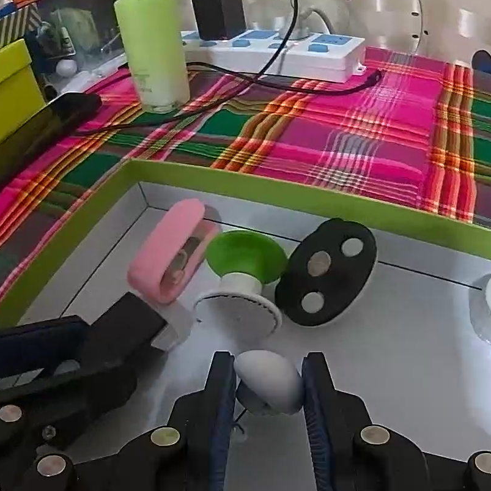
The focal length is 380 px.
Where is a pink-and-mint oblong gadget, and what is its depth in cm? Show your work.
Pixel: (170, 255)
Endpoints: (149, 234), (198, 266)
Size in pixels = sqrt((198 - 149)^2 + (266 - 234)^2) = 59 px
Actual size: about 2.6 cm
Distance = focal length * actual size / size in pixels = 380 * 2.6 / 59 = 16.7 cm
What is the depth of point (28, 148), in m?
0.27
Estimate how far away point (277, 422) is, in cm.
12.7
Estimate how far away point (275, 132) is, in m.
0.24
